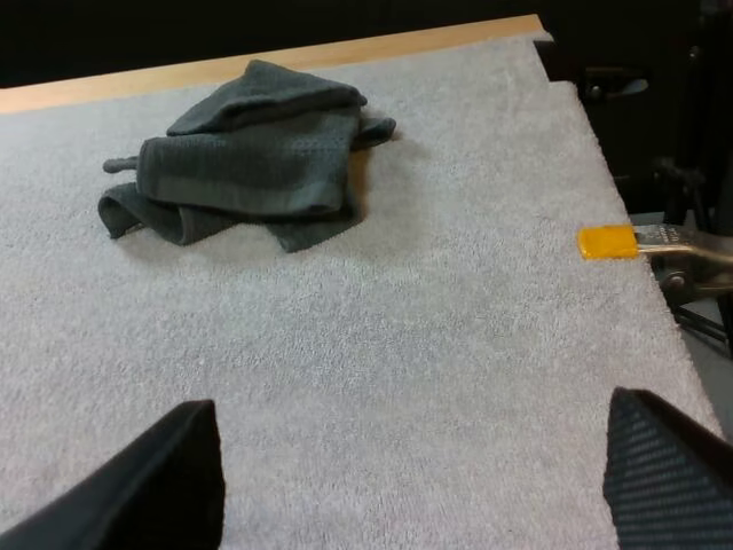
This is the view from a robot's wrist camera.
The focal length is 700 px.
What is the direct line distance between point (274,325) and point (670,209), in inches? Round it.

30 in

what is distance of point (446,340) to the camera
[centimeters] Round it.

42 cm

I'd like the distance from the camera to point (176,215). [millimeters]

515 mm

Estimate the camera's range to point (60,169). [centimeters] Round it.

62 cm

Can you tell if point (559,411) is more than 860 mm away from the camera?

No

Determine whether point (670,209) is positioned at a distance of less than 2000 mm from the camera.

Yes

